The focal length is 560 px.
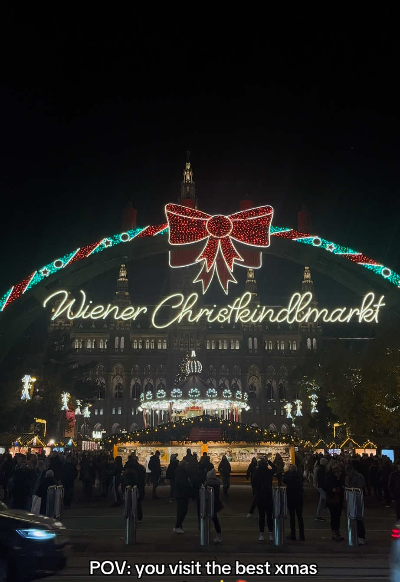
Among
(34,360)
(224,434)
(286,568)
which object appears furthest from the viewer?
(34,360)

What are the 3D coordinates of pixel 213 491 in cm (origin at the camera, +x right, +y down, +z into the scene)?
(26, 392, 1097)

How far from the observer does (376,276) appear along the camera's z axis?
15549 mm

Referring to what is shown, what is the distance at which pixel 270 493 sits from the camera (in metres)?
11.3

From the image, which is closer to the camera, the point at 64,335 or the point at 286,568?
the point at 286,568

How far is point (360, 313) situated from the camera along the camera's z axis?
1624 centimetres

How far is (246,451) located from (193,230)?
1722cm

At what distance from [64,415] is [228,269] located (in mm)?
43439

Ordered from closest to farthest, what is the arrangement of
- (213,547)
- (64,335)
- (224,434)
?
(213,547) < (224,434) < (64,335)

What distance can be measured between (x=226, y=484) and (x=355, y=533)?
39.0 feet

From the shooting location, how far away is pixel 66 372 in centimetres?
4451

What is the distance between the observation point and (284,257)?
16827 millimetres

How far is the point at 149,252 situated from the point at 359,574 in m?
10.9

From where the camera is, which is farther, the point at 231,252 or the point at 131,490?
the point at 231,252

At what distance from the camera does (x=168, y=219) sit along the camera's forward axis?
16658 mm

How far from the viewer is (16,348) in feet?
104

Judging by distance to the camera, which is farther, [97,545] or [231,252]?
[231,252]

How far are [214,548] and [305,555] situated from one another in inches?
63.4

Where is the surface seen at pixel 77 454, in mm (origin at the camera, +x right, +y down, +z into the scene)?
(-6734, 8974, 30886)

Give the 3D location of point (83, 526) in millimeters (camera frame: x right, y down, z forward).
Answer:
(-2704, 5473, 13097)

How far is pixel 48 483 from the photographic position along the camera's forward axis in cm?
1231

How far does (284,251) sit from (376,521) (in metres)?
7.78

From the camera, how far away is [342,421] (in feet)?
134
